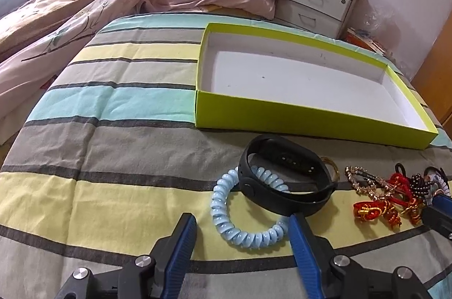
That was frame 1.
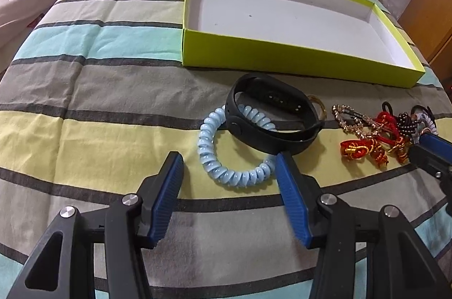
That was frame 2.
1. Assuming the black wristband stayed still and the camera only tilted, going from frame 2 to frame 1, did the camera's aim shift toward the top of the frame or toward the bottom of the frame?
toward the top of the frame
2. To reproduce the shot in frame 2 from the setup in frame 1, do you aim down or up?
down
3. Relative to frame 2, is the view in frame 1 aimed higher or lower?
higher
